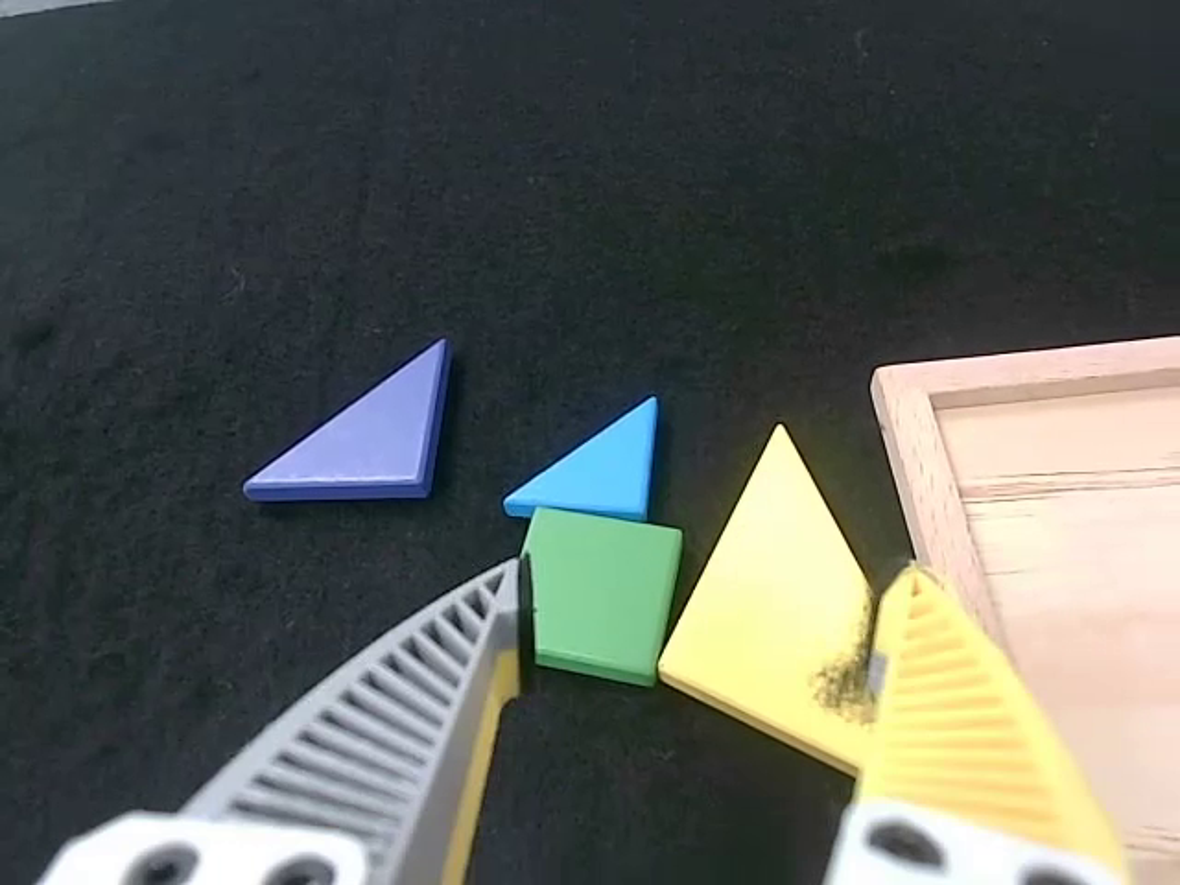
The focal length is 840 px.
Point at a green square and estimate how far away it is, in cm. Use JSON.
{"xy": [603, 572], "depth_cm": 18.1}
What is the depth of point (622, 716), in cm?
17.5
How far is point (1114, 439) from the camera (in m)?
0.191
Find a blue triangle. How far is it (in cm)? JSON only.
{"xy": [603, 478], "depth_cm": 19.7}
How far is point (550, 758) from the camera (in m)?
0.172
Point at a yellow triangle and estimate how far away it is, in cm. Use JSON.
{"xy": [771, 622], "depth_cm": 17.0}
